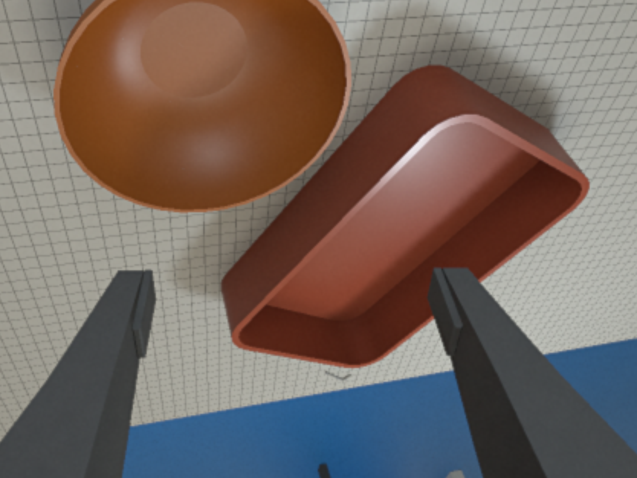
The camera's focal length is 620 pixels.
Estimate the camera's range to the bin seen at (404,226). about 60.9cm
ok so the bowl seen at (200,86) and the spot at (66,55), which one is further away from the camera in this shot the bowl seen at (200,86)
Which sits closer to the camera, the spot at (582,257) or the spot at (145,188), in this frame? the spot at (145,188)
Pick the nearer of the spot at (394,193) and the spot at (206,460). the spot at (394,193)
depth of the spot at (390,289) about 68.8cm
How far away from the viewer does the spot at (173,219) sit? about 51.9cm
